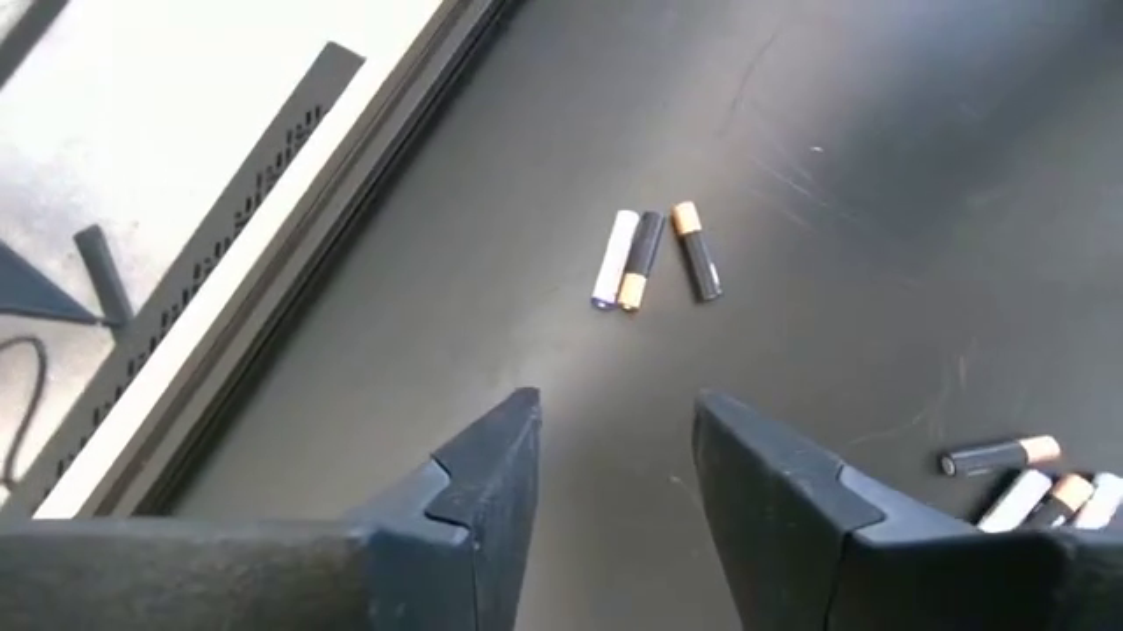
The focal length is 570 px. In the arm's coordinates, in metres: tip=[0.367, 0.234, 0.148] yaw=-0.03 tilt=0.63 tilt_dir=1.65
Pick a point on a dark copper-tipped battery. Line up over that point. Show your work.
Dark copper-tipped battery: pixel (685, 212)
Going straight down, the gripper lands at: (617, 453)
Gap right in the image ~ 0.032 m
Gap up in the image ~ 0.103 m
Image right, in the arm's axes = (cos(yaw), sin(yaw)) = (cos(-0.03), sin(-0.03)) = (1.000, -0.030)
Image up, in the arm's axes = (-sin(yaw), cos(yaw)) = (0.030, 1.000)
Move = gap right * image right + gap up * image up = 0.032 * (1.000, -0.030) + 0.103 * (0.030, 1.000) = (0.035, 0.102) m
Goal = tip + move = (0.367, 0.234) + (0.035, 0.102) = (0.402, 0.336) m
Length of the move = sqrt(0.035**2 + 0.102**2) = 0.108 m
Lined up to begin with (within 0.02 m)? 0.108 >= 0.02, so no
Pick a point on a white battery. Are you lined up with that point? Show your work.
White battery: pixel (622, 235)
Going straight down, the gripper lands at: (617, 453)
Gap right in the image ~ 0.004 m
Gap up in the image ~ 0.095 m
Image right, in the arm's axes = (cos(yaw), sin(yaw)) = (cos(-0.03), sin(-0.03)) = (1.000, -0.030)
Image up, in the arm's axes = (-sin(yaw), cos(yaw)) = (0.030, 1.000)
Move = gap right * image right + gap up * image up = 0.004 * (1.000, -0.030) + 0.095 * (0.030, 1.000) = (0.007, 0.095) m
Goal = tip + move = (0.367, 0.234) + (0.007, 0.095) = (0.374, 0.329) m
Length of the move = sqrt(0.007**2 + 0.095**2) = 0.095 m
Lined up (within 0.02 m)? 0.095 >= 0.02, so no
